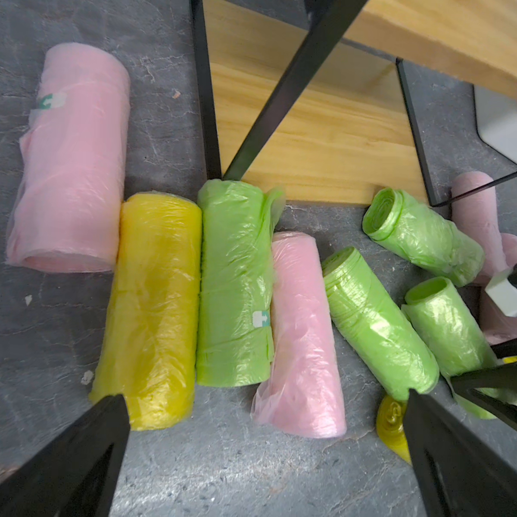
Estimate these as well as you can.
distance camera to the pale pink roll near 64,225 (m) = 0.16
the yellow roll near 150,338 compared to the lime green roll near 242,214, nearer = yellow roll
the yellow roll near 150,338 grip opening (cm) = 5
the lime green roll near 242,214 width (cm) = 5
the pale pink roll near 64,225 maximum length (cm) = 14
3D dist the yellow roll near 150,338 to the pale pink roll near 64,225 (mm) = 76
